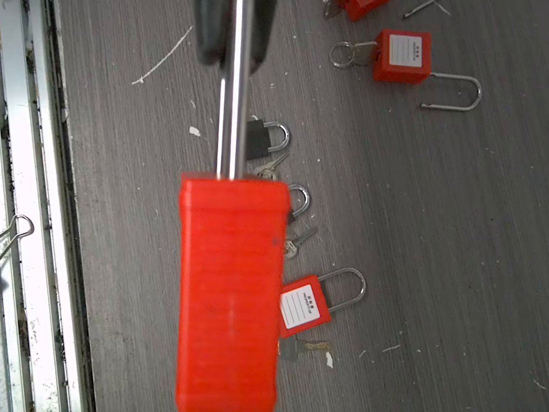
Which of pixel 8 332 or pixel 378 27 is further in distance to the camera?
pixel 378 27

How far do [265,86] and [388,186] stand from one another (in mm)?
147

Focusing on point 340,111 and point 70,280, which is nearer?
point 70,280

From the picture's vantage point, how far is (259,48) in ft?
0.26

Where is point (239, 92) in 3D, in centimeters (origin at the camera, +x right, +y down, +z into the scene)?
(-0.8, -2.1, 7.1)

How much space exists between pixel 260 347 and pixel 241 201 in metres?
0.03

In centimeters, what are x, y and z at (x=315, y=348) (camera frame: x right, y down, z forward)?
(3.4, 12.0, 32.2)

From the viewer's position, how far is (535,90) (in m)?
0.39

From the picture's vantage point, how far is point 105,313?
11.50 inches

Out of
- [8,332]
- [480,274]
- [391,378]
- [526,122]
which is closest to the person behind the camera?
[8,332]

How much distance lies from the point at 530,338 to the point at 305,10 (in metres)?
0.36

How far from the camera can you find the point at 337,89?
0.36 metres

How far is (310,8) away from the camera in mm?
364

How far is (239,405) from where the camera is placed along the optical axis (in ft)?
0.23

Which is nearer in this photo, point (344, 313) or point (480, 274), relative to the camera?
point (344, 313)

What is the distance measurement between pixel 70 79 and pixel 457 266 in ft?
1.31

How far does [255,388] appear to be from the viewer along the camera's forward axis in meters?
0.07

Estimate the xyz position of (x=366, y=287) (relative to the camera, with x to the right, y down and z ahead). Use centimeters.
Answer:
(7.9, 7.0, 33.3)

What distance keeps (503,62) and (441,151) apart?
0.351 feet

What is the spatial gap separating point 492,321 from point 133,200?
346 mm

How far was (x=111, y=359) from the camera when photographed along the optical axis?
0.945 ft

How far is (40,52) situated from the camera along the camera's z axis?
12.17 inches

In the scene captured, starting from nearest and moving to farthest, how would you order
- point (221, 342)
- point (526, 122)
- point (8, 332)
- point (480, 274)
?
point (221, 342) < point (8, 332) < point (480, 274) < point (526, 122)
